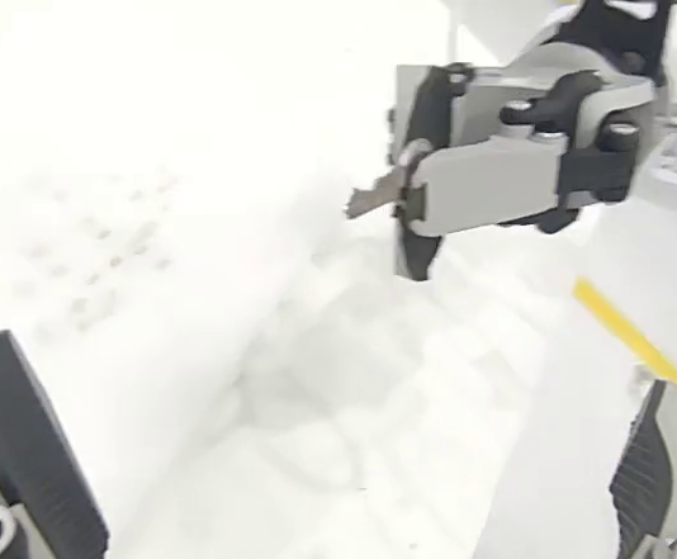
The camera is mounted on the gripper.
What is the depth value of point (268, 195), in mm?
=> 365 mm.
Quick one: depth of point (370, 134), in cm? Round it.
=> 45 cm.
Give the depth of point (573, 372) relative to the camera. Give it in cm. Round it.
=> 155 cm.
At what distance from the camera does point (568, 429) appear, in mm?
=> 1442 mm.
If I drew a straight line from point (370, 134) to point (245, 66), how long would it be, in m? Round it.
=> 0.10 m.
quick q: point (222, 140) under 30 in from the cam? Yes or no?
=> Yes.
